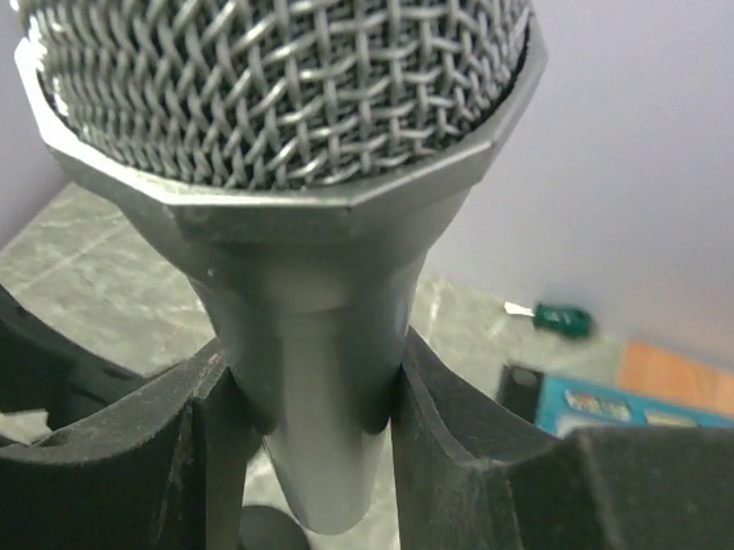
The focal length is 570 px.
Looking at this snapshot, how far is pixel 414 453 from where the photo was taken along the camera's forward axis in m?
0.088

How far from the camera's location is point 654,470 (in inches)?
1.30

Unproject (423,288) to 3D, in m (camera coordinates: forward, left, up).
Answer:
(0.685, -0.066, -0.015)

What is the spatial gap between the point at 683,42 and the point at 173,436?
42.6cm

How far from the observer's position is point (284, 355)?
0.287 feet

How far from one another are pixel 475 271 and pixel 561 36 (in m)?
0.303

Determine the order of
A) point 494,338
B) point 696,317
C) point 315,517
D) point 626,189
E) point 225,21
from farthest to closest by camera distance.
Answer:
point 494,338, point 696,317, point 626,189, point 315,517, point 225,21

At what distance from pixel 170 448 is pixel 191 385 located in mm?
24

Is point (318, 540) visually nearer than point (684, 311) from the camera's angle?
Yes

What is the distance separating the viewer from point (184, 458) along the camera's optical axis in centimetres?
7.8

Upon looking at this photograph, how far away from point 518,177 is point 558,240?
86mm

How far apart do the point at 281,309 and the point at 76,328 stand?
0.669m

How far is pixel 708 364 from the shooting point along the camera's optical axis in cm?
61.2

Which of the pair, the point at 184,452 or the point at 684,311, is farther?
the point at 684,311

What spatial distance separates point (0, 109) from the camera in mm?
705

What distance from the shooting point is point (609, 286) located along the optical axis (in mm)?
592

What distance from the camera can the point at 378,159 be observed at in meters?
0.060

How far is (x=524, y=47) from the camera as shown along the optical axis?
0.069 metres

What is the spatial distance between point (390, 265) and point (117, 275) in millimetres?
701

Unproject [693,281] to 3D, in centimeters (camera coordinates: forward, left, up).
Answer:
(54.1, -30.4, -0.6)

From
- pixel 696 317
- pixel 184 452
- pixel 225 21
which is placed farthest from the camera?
pixel 696 317

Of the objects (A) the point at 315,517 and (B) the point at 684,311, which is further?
(B) the point at 684,311

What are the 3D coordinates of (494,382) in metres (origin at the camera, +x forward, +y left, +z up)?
(0.613, -0.134, -0.114)
